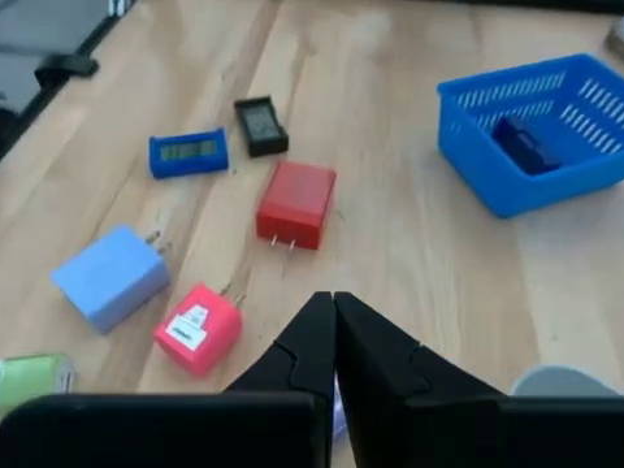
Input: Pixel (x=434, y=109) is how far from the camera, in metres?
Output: 0.405 metres.
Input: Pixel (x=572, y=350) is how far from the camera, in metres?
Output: 0.263 metres.
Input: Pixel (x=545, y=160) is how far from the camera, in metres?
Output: 0.324 metres.
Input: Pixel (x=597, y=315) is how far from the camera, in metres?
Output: 0.279 metres.
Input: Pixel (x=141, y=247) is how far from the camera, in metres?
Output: 0.259 metres.
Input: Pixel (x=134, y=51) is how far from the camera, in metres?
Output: 0.446 metres.
